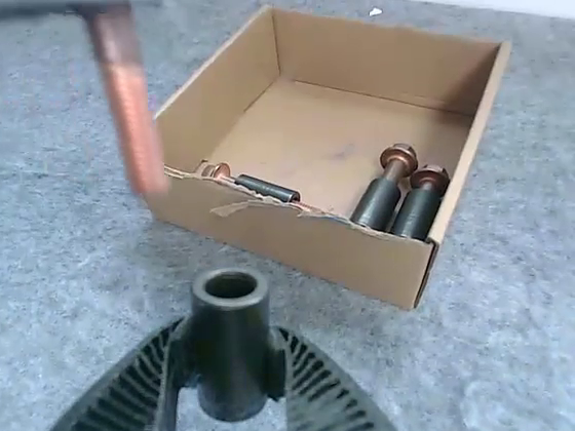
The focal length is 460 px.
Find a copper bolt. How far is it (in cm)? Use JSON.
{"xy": [397, 159], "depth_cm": 25.5}
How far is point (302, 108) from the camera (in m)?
0.317
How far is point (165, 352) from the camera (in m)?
0.108
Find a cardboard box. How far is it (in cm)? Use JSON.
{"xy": [300, 101], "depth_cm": 32.1}
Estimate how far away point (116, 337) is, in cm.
22.1
